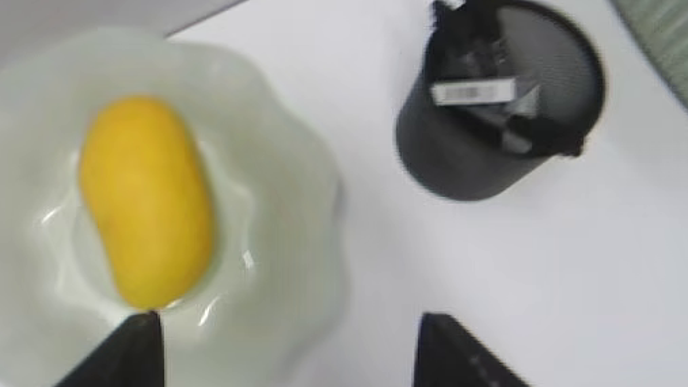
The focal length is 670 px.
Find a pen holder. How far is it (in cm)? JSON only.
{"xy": [463, 166], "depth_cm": 33.3}
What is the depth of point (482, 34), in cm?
31.6
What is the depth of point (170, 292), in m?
0.340
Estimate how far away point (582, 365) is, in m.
0.368
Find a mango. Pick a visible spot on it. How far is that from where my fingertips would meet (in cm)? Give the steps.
Where the fingertips would meet: pixel (286, 379), depth ≈ 12.0 cm
Mango: pixel (143, 185), depth ≈ 33.8 cm
Ahead = object depth − fingertip depth = 33.8 − 12.0 = 21.8 cm
Right of the fingertips ≈ -6.8 cm
Down from the fingertips ≈ -3.4 cm
Straight-line distance = √(ahead² + right² + down²) = √(21.8² + (-6.8)² + (-3.4)²) = 23.1 cm
